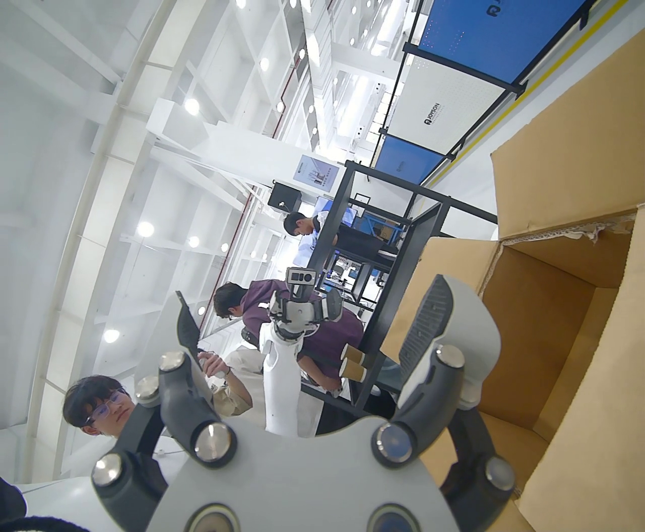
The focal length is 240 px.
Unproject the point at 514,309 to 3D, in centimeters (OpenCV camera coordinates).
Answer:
(27.6, 5.3, 31.8)

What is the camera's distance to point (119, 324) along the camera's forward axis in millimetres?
3856

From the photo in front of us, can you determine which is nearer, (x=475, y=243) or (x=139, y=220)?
(x=475, y=243)

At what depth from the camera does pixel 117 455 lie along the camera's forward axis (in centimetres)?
6.1

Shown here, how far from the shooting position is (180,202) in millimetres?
4031

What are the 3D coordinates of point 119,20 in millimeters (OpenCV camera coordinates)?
(-2139, -2812, 2378)

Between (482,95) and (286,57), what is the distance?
12.223 feet

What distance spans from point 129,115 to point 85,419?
3.368 metres

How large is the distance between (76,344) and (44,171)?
2.192 meters

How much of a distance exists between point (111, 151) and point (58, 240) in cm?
132.3

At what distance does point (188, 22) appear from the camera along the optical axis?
2486 millimetres

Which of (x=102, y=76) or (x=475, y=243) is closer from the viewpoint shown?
(x=475, y=243)

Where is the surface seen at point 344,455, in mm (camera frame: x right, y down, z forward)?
(8, 44, 57)

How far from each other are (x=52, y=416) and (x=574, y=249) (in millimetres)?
5354

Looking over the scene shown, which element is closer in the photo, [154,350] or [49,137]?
[154,350]

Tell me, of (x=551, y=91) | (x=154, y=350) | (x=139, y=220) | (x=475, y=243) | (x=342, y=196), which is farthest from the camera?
(x=139, y=220)

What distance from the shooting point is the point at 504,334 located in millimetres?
319

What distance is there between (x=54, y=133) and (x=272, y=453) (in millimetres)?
4037

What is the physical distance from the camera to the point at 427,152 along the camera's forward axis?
288.4 cm

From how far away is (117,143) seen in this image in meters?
2.820

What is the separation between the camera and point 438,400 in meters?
0.068

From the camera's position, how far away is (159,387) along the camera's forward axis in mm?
71

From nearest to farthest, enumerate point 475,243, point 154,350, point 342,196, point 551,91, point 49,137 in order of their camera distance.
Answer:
point 154,350 < point 475,243 < point 342,196 < point 551,91 < point 49,137
